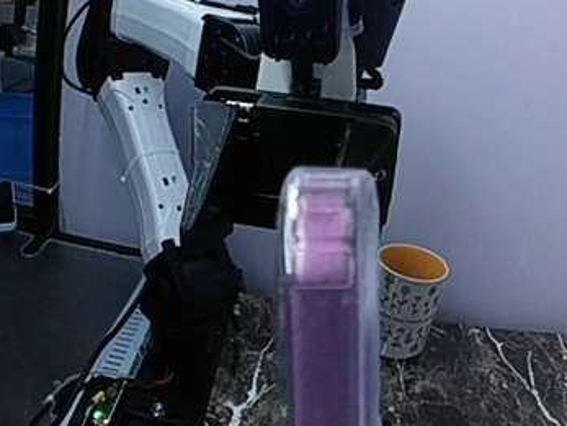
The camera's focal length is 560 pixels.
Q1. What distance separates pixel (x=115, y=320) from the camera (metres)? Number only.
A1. 0.641

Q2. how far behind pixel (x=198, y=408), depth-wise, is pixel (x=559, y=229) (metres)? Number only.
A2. 0.203

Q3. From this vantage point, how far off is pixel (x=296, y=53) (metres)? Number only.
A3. 0.252

